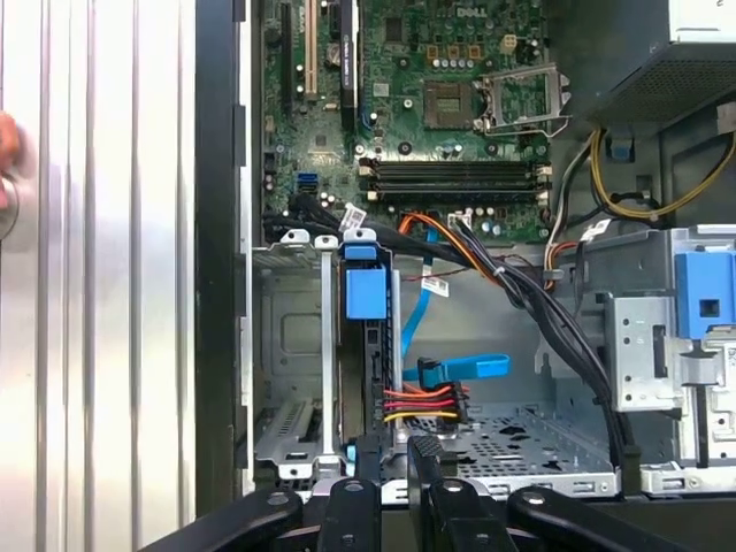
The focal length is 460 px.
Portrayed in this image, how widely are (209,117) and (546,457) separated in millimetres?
280

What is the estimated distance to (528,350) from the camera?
403 mm

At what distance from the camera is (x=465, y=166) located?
38.3cm

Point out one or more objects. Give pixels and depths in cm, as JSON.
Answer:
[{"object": "disk", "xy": [366, 335], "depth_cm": 24.6}]

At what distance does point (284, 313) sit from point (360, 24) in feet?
0.757

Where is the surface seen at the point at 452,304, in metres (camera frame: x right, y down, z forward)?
(0.076, 0.019, 0.404)

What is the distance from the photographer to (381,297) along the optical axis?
243mm

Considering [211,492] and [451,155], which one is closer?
[211,492]

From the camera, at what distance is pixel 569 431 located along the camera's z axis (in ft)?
1.140

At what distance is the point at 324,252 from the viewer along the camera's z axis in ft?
0.805

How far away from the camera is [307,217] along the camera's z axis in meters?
0.335

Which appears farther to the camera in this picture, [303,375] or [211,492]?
[303,375]

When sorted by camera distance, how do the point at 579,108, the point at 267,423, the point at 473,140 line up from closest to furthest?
the point at 267,423 → the point at 579,108 → the point at 473,140

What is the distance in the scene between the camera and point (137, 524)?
1.267 ft

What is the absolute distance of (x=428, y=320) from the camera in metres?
0.402

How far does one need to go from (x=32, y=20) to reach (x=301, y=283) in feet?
1.106

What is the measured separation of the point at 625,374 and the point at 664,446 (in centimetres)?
5.4

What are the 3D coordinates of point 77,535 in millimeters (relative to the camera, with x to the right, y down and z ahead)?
(-245, 214, 382)
